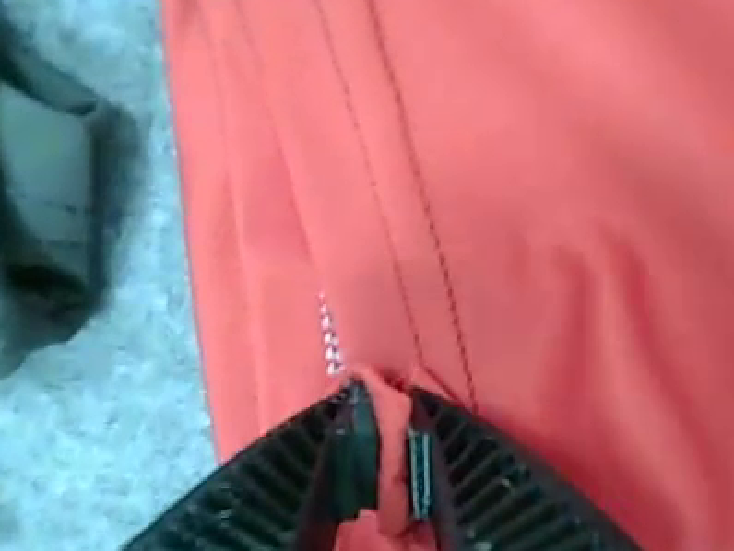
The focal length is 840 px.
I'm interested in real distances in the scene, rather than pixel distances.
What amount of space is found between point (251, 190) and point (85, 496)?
59 mm

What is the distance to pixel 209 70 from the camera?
11.4 centimetres

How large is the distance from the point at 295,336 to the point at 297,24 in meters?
0.043

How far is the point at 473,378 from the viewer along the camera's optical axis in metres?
0.122

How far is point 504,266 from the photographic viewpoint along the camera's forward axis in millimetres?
118

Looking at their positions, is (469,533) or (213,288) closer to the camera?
(469,533)

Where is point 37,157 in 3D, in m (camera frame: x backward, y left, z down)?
(-0.112, 0.043, -0.015)

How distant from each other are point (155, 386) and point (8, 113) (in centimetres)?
4.5

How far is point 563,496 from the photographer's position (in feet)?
0.325

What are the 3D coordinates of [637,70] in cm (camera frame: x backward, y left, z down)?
(-10.8, -3.5, -2.7)

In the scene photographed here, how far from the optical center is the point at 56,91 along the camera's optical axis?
0.387 ft

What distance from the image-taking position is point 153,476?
13.6 cm

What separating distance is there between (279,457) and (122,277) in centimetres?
3.9

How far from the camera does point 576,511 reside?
0.316 ft

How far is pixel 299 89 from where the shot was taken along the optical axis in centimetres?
11.4

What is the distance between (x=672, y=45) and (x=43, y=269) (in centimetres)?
8.9

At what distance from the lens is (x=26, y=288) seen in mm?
119

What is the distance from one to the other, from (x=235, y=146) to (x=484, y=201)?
3.5 cm

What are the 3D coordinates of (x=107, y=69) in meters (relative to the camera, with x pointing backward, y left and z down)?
(-0.120, 0.036, -0.029)

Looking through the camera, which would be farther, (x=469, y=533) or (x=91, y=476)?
(x=91, y=476)

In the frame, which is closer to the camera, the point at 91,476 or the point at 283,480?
the point at 283,480
